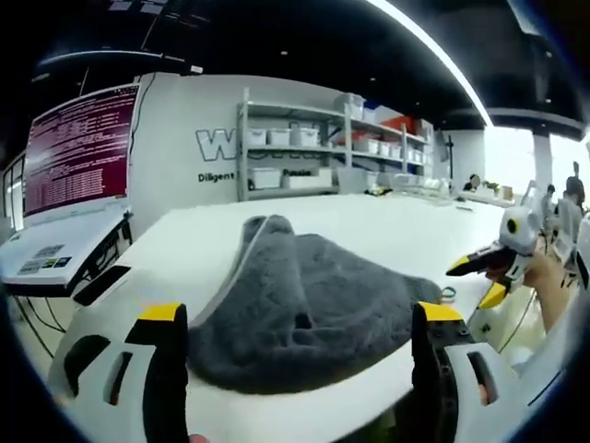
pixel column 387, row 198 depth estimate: 125.9 centimeters.
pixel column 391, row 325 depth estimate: 17.1 centimeters.
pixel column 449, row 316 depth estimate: 7.1 centimeters.
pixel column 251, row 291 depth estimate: 22.0 centimeters.
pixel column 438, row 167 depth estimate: 428.6 centimeters.
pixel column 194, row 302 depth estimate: 23.5 centimeters.
